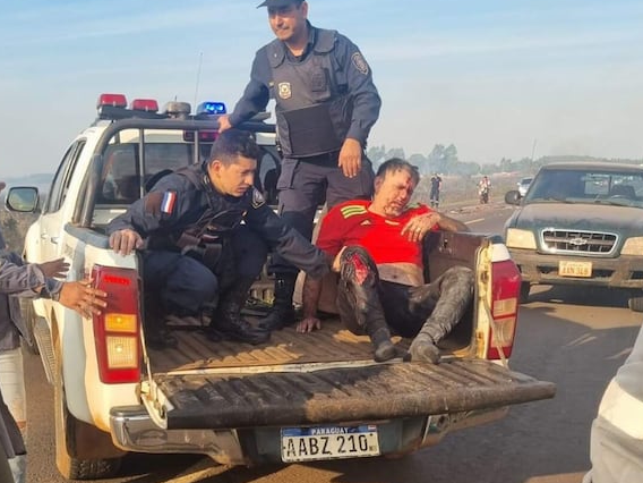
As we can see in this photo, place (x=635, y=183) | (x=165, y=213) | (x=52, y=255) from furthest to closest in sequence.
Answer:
(x=635, y=183) → (x=52, y=255) → (x=165, y=213)

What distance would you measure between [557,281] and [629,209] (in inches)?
59.4

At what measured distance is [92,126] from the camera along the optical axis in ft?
18.8

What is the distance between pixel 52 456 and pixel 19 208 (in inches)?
82.0

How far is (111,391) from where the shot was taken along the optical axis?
3477 millimetres

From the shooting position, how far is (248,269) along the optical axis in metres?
4.79

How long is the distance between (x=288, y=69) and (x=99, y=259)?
8.58ft

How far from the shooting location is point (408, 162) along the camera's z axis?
5.21 metres

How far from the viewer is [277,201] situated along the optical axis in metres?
6.32

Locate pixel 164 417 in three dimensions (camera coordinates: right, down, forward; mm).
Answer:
(-633, 710, 3219)

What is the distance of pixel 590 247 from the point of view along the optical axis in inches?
376

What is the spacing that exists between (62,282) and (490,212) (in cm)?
2982

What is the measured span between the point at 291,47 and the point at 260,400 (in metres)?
3.15

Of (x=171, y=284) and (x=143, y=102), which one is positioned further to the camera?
(x=143, y=102)

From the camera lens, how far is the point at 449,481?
458 centimetres

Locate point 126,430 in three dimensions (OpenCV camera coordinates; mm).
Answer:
(-831, 802, 3396)

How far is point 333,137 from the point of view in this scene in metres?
5.65

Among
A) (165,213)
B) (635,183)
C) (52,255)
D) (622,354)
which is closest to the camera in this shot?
(165,213)

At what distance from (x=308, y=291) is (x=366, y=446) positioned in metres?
1.62

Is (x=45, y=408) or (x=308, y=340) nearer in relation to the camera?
(x=308, y=340)

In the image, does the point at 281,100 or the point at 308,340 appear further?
the point at 281,100

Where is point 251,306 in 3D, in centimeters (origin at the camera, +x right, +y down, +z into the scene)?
(-50, 46, 567)

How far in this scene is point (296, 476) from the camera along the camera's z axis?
4.60 m
